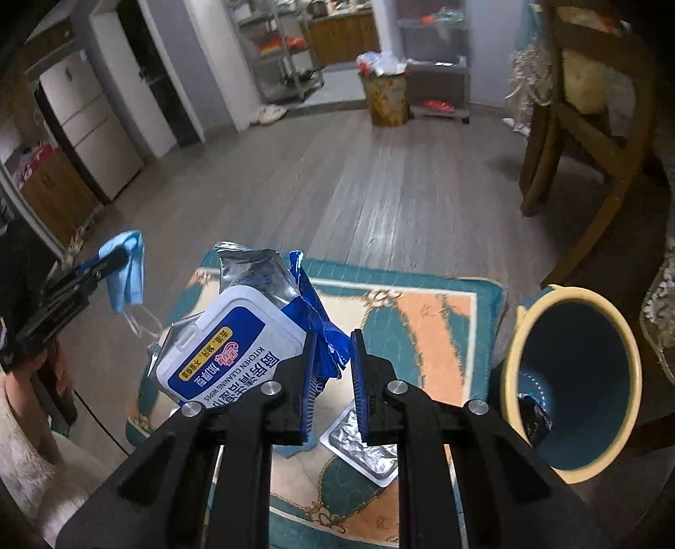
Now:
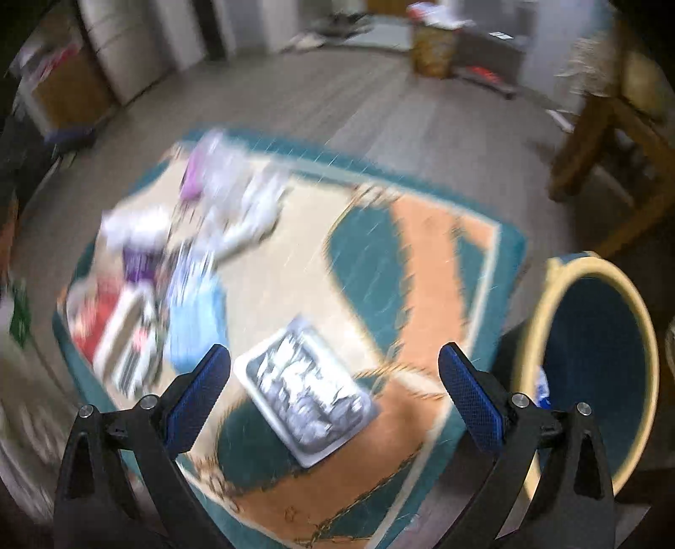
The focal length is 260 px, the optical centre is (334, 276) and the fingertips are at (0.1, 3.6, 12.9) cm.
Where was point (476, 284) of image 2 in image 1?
[465, 344]
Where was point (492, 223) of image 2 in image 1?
[470, 293]
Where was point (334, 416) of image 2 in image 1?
[394, 451]
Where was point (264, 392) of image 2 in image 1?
[346, 449]
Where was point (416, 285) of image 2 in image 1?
[424, 359]
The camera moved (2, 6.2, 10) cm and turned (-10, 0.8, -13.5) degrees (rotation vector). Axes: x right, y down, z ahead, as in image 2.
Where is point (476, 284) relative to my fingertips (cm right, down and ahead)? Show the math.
Same point in image 1: (465, 344)
Lens distortion: too large to triangulate
Depth ≈ 19.5 cm
Right of the camera ≈ 12.0 cm
Down from the camera ≈ 0.6 cm
Offset = (right, down, depth) − fingertips = (12.0, 0.6, 19.5) − (0.1, 3.6, 12.9) = (11.9, -3.0, 6.6) cm
Between the fingers? no
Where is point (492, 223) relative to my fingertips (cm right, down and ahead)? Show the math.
Same point in image 1: (470, 293)
Lens distortion: too large to triangulate
Depth ≈ 22.0 cm
Right of the camera ≈ 15.8 cm
Down from the camera ≈ -5.3 cm
Offset = (right, down, depth) − fingertips = (15.8, -5.3, 22.0) − (0.1, 3.6, 12.9) = (15.7, -8.9, 9.1) cm
Between the fingers? no
